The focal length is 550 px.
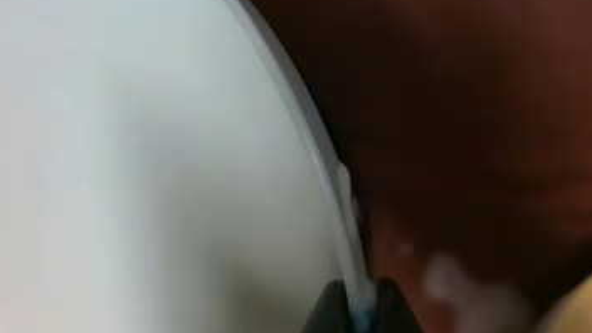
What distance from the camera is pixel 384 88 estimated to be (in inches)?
12.45

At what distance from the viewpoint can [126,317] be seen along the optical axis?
0.123 metres

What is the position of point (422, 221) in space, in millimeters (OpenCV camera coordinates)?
(71, 30, 300)

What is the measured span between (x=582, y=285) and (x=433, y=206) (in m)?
0.096

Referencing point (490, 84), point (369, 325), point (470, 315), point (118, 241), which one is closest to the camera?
point (369, 325)

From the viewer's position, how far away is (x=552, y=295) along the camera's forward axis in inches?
11.71

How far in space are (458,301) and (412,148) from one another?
0.087 meters

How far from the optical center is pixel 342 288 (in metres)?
0.090

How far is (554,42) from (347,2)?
5.46 inches

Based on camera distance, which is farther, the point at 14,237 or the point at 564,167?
the point at 564,167

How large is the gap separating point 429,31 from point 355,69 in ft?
0.184

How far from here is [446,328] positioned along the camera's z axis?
0.946 feet

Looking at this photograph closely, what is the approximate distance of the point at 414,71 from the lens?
0.321m

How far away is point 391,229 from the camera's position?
298 millimetres

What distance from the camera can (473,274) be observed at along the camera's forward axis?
0.971ft

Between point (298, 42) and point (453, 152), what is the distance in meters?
0.111

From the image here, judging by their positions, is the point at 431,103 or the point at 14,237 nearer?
the point at 14,237

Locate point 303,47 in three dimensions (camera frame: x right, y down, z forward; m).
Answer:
(0.005, -0.070, 0.317)

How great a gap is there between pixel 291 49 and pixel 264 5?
1.25 inches

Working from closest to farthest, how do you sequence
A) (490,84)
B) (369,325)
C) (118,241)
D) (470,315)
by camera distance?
(369,325), (118,241), (470,315), (490,84)

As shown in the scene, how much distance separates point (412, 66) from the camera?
32.2cm

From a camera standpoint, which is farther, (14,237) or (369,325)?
(14,237)

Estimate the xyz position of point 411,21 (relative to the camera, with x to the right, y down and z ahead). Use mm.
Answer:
(72, -90, 328)
